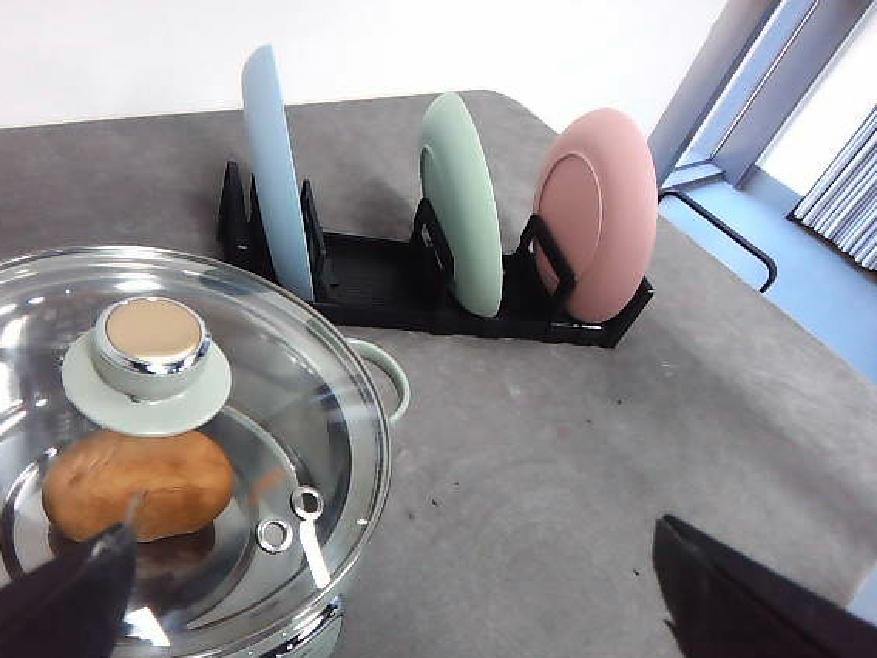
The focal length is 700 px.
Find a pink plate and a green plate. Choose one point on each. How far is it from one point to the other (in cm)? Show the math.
Pink plate: at (595, 193), depth ~ 62.4 cm
Green plate: at (454, 176), depth ~ 56.4 cm
Difference in the image plane ~ 12.9 cm
Depth difference = 62.4 - 56.4 = 6.0 cm
Straight-line distance = sqrt(difference in the image plane**2 + depth difference**2) = sqrt(12.9**2 + 6.0**2) = 14.2 cm
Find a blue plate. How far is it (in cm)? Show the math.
Location: (269, 142)
Opposite edges: (254, 178), (294, 172)
Size in the image = sqrt((294 - 254)**2 + (178 - 172)**2) = 40 px
True size ~ 3.0 cm
Depth = focal length * true size / size in the image = 700 * 3.0 / 40 = 52.5 cm
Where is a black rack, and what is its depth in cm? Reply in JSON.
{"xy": [372, 281], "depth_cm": 68.5}
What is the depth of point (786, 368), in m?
0.823
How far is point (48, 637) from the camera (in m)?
0.084
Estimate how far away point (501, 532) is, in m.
0.528
